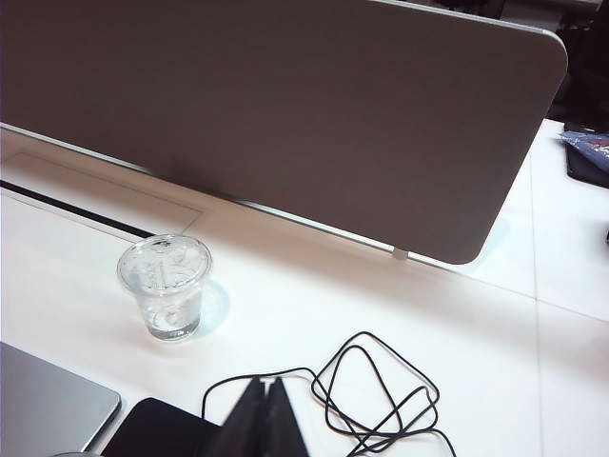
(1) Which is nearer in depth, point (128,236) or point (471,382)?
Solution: point (471,382)
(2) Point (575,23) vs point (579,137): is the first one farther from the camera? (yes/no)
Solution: yes
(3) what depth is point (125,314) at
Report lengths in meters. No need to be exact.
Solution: 0.54 m
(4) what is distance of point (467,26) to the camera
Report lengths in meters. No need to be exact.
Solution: 0.42 m
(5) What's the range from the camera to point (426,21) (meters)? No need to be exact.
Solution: 0.44 m
